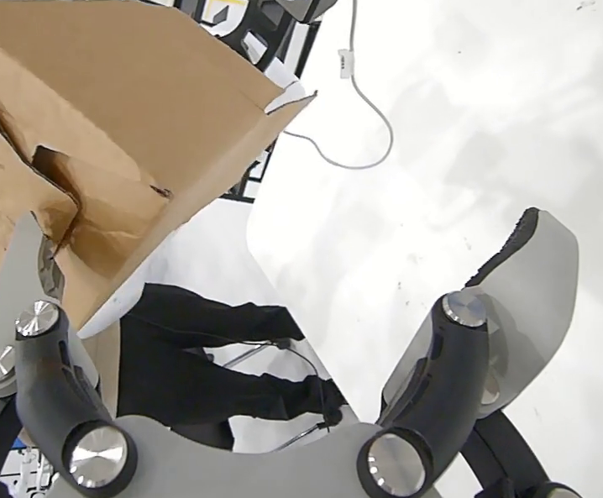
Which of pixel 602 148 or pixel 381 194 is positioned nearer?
pixel 602 148

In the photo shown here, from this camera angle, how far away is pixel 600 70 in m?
0.306

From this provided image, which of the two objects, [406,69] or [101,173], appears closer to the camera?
[101,173]

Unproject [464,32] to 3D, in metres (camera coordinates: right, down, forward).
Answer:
(0.166, -0.221, 0.403)

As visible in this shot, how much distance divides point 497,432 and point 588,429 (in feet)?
0.969

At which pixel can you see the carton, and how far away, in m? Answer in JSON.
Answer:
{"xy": [81, 123], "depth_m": 0.108}

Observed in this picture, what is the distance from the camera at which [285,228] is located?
0.675 metres

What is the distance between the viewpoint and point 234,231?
2.194m

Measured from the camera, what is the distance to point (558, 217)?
1.102 feet

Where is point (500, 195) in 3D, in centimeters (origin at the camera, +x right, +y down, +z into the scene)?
(17.5, -4.6, 37.6)

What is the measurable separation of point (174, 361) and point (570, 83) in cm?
95.0

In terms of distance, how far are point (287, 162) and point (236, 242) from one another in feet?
5.025

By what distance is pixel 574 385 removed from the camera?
1.066 feet

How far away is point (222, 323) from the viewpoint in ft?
3.765

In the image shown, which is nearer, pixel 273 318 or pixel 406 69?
pixel 406 69

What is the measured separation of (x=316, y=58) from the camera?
62.0cm

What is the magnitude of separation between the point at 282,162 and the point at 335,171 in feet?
0.500

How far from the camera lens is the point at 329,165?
0.586 metres
